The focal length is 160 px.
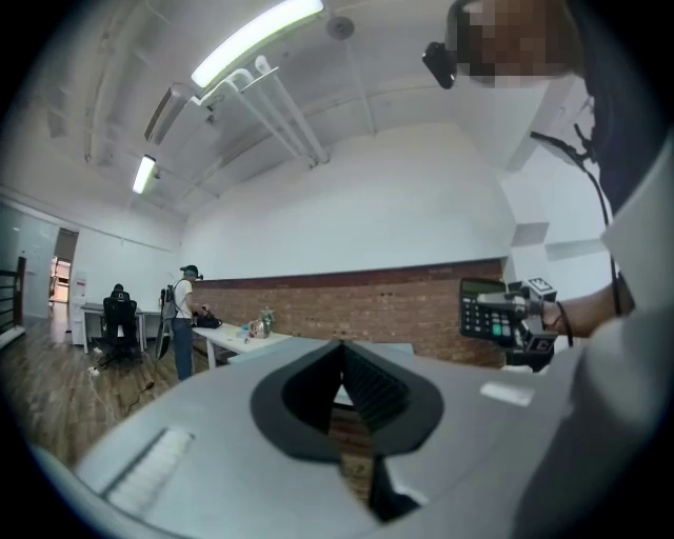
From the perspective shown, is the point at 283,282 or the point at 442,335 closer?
the point at 442,335

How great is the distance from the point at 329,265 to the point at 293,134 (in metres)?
1.350

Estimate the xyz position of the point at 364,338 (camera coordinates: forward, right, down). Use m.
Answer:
(1.358, 0.246, 0.685)

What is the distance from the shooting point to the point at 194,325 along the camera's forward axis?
1.583 metres

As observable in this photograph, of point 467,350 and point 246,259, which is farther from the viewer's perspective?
point 246,259

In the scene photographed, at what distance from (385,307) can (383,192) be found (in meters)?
1.069

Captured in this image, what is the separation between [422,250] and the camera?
1206 millimetres

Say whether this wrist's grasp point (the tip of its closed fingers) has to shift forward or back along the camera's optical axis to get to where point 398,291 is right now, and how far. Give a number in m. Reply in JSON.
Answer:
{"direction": "forward", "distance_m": 1.232}

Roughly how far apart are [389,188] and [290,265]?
1236mm

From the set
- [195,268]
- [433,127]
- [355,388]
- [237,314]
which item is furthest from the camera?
[237,314]

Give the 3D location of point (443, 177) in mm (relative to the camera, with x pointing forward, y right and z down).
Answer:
(1225, 990, -802)

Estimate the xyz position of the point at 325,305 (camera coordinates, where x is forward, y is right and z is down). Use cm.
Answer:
(154.2, -11.7, 42.2)

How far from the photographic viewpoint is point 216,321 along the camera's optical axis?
1736 mm

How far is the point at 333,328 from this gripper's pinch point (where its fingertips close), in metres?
1.483

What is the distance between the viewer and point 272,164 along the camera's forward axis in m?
1.985

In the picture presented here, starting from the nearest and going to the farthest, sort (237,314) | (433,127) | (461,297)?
1. (461,297)
2. (433,127)
3. (237,314)

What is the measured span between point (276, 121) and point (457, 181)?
1.760m

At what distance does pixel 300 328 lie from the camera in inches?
62.53

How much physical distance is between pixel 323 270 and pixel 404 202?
96.0cm

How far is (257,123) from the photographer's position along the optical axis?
137.0 centimetres

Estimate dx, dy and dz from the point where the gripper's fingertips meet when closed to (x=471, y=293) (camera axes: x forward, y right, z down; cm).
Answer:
(20.9, 31.6, 2.0)

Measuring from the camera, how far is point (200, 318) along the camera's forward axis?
1.636 m

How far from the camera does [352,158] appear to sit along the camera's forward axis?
5.244 feet

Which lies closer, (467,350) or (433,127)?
(467,350)

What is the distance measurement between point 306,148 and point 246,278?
1677 mm

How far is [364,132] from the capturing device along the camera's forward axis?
1.579m

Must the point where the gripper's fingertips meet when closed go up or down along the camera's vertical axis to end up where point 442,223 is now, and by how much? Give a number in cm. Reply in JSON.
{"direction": "up", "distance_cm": 38.4}
